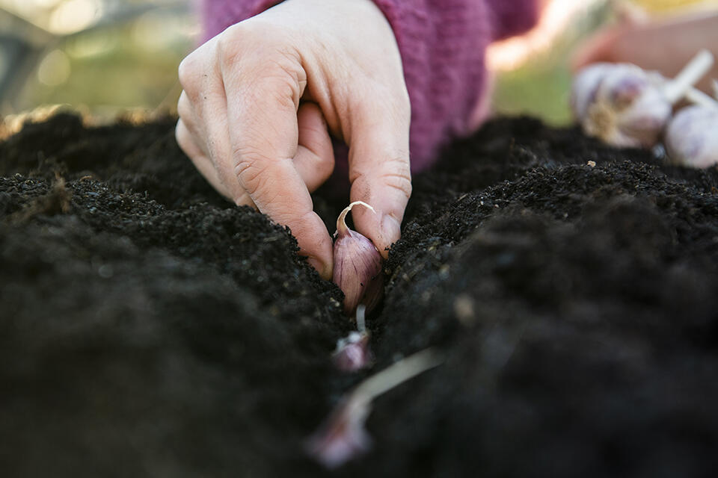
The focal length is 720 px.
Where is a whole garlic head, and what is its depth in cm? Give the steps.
Position in the image: (621, 104)
Edges: (573, 84), (665, 124)
Size in the image = √((665 - 573)² + (124 - 84)²) = 100 px
Physical size ≈ 5.3 cm
Distance from the camera = focal length × physical size / size in the image = 720 × 5.3 / 100 = 38.2 cm
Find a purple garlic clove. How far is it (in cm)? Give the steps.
Position in the image: (356, 265)
Edges: (347, 207), (366, 310)
Size in the image = √((366 - 347)² + (310 - 207)²) = 105 px
Physical size ≈ 3.1 cm
Distance from the camera = focal length × physical size / size in the image = 720 × 3.1 / 105 = 21.3 cm
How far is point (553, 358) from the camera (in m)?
0.139
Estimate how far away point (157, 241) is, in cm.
18.9
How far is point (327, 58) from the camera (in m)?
0.227
